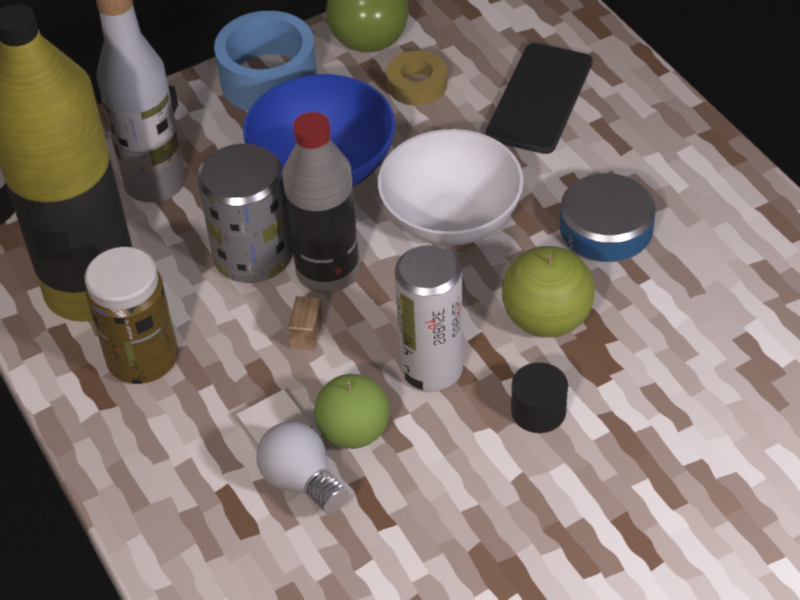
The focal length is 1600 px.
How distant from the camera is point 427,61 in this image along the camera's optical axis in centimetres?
159.4

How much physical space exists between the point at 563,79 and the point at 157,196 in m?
0.42

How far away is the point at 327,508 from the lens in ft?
4.11

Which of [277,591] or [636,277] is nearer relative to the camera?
[277,591]

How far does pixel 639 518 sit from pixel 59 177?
536 millimetres

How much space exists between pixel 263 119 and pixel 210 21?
1.38 m

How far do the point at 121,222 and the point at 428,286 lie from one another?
11.56 inches

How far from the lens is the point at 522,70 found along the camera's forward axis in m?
1.60

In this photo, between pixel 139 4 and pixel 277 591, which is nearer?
pixel 277 591

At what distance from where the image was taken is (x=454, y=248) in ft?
4.79

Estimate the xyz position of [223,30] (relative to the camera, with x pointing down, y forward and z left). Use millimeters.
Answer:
(-268, 1592, 175)

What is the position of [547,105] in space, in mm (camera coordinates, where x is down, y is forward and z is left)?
(-190, 1563, -144)

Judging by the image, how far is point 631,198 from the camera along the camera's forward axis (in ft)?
4.73

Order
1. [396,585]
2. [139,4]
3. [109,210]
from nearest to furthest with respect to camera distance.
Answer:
1. [396,585]
2. [109,210]
3. [139,4]

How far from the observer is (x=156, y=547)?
126.9 cm

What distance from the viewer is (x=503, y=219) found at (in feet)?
4.67

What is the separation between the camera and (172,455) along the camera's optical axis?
52.17 inches
